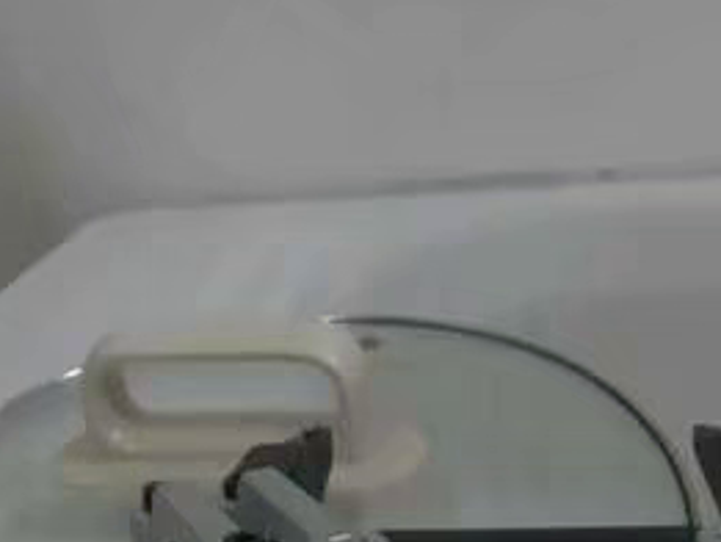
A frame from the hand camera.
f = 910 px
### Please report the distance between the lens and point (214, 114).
62.9 cm

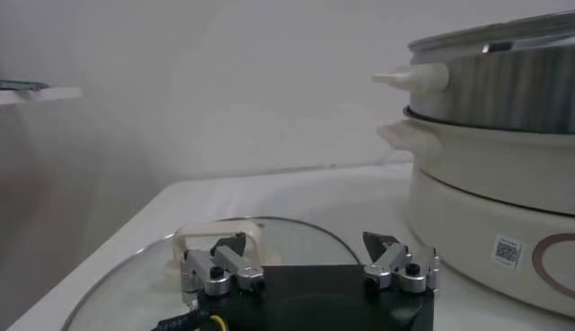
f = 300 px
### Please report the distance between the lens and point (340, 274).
16.2 cm

